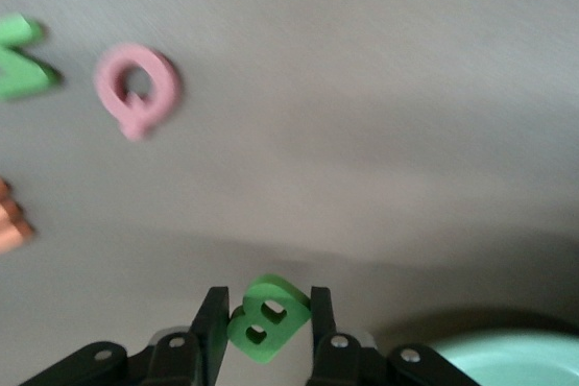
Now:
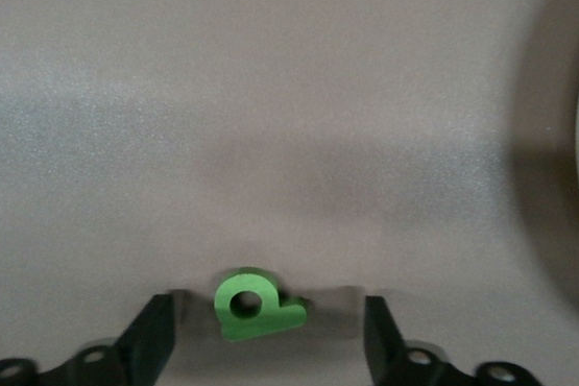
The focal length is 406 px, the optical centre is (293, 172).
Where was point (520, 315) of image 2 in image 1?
out of view
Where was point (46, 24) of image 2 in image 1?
out of view
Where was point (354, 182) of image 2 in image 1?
out of view
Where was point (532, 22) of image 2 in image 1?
out of view
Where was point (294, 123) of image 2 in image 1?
out of view
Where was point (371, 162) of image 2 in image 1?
out of view
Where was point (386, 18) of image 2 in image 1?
out of view
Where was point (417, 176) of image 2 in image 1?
out of view
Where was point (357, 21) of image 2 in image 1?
out of view
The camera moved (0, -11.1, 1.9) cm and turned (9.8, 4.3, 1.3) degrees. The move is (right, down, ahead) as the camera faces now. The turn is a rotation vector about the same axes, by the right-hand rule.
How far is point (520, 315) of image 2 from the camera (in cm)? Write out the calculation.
Same point in image 1: out of view, so can't triangulate
Estimated depth ≈ 16.0 cm
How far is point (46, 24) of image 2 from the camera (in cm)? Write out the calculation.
Same point in image 1: out of view, so can't triangulate
Estimated depth ≈ 14.7 cm
